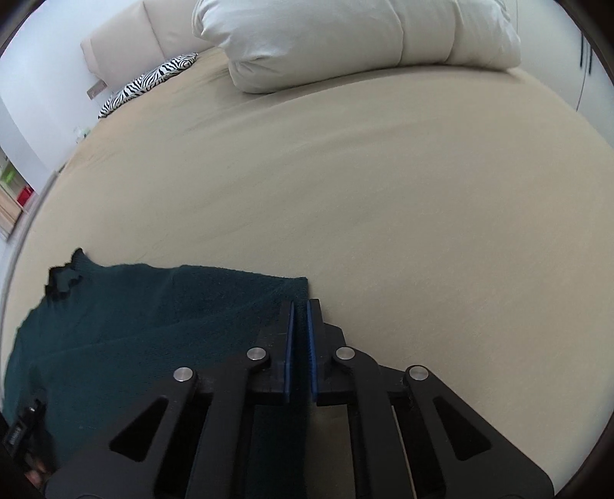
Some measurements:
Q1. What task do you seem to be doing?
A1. I seem to be handling or folding a dark teal cloth.

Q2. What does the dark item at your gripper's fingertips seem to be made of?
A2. Soft fabric

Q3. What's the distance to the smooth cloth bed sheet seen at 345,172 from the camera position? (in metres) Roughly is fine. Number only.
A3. 0.21

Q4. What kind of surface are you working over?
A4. A bed with a beige sheet

